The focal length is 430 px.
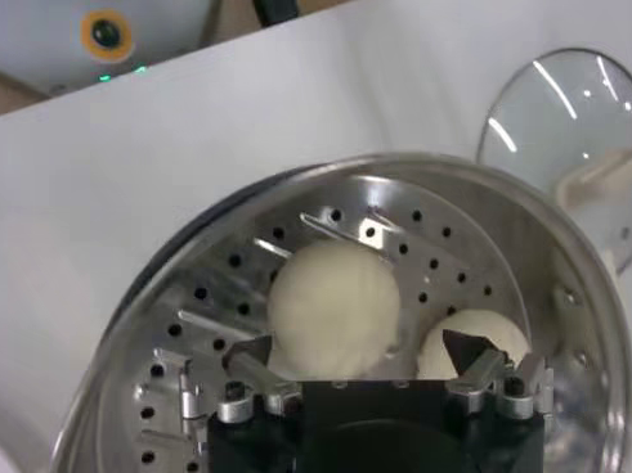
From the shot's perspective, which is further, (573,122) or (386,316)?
(573,122)

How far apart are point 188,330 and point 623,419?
0.259 meters

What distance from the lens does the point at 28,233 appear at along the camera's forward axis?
33.4 cm

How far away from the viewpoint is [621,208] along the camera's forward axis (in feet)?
1.677

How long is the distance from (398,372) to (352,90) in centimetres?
26.3

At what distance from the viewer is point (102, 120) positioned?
13.57 inches

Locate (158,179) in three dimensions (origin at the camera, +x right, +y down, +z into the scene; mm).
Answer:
(-129, -47, 359)

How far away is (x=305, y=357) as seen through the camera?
0.728 feet

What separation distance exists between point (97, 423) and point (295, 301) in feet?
0.363

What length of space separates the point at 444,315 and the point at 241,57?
0.274m

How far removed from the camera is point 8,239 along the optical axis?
0.330 meters

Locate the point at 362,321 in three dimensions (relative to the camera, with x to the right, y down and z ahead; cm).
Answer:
(2.5, 4.5, 22.2)

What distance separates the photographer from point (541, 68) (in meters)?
0.464

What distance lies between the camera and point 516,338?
27.4 cm

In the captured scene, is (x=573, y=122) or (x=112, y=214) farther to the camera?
(x=573, y=122)

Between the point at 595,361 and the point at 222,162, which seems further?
the point at 222,162

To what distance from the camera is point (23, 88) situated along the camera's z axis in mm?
803
